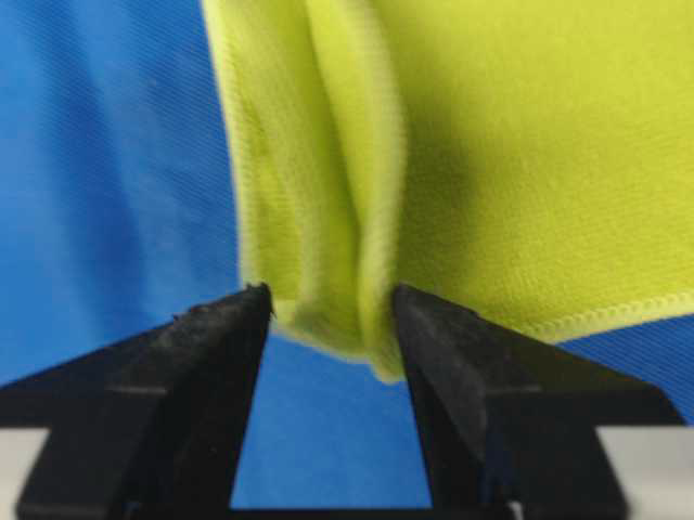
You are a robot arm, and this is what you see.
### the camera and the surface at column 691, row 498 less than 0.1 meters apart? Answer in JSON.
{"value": true}

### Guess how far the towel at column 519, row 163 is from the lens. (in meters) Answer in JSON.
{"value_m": 0.192}

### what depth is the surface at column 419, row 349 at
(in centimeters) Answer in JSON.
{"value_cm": 13.4}

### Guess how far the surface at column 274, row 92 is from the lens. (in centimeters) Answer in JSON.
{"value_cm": 16.5}

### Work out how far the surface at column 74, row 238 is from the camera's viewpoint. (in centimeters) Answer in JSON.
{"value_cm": 22.7}

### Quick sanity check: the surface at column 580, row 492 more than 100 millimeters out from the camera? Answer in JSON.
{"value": false}

